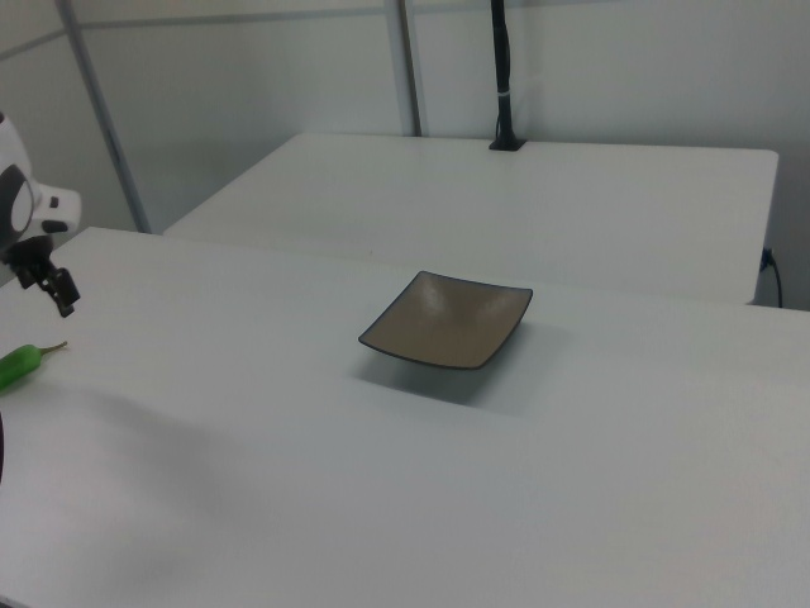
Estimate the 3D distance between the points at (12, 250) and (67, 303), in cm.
11.2
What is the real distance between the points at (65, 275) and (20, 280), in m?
0.137
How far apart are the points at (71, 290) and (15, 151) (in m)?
0.245
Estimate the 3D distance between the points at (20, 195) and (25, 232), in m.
0.110
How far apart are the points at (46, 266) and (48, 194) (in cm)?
11.4
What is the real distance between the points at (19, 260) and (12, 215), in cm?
17.5
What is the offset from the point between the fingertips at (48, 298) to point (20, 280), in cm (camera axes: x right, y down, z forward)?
-4.0, -2.8, -0.8
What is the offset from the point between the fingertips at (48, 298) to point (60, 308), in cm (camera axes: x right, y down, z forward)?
3.6, 1.6, -4.0
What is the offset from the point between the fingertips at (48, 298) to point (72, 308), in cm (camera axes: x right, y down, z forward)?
4.9, 1.6, -2.6
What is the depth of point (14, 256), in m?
1.084
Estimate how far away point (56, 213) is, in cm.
105.7
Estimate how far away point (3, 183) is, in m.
0.937
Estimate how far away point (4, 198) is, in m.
0.927
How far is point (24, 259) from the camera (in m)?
1.091
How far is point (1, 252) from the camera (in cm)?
108.7
